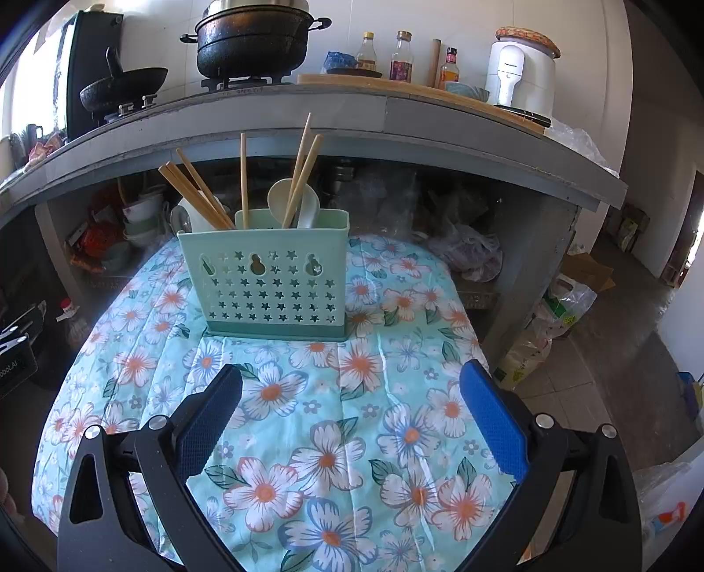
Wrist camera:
1. What's the camera depth reading for point (187, 434)?
Roughly 6.3 centimetres
2. What's the camera depth reading for point (214, 252)?
Roughly 25.2 centimetres
3. Along the optical axis, what's the offset from point (505, 466) to point (401, 272)?
Roughly 37.6 centimetres
